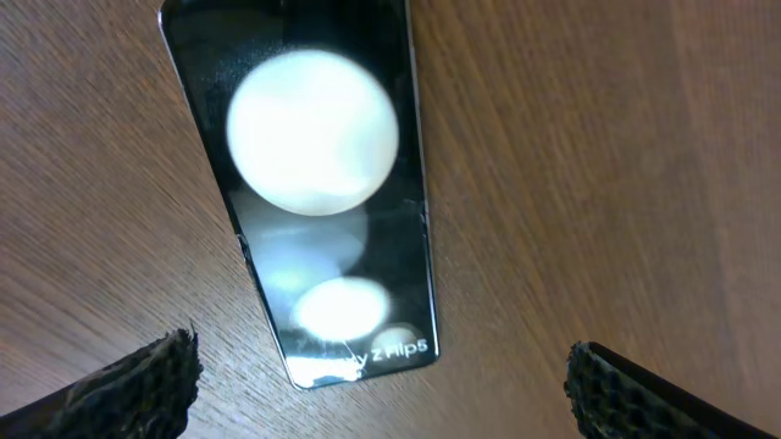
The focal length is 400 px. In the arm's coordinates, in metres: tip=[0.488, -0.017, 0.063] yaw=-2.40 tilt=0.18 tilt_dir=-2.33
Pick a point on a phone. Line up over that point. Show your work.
Phone: pixel (339, 260)
Going straight down, the gripper lands at: (359, 234)
Error right in the image ≈ -0.007 m
Error up in the image ≈ -0.011 m
Image right, in the arm's axes = (cos(yaw), sin(yaw)) = (cos(-2.40), sin(-2.40)) = (-0.737, -0.675)
Image up, in the arm's axes = (-sin(yaw), cos(yaw)) = (0.675, -0.737)
Move = error right × image right + error up × image up = -0.007 × (-0.737, -0.675) + (-0.011) × (0.675, -0.737) = (-0.002, 0.013) m
Target = tip + move = (0.488, -0.017) + (-0.002, 0.013) = (0.486, -0.004) m
Distance to move = √((-0.002)² + 0.013²) = 0.013 m
Lined up already (within 0.02 m)? 0.013 < 0.02, so yes
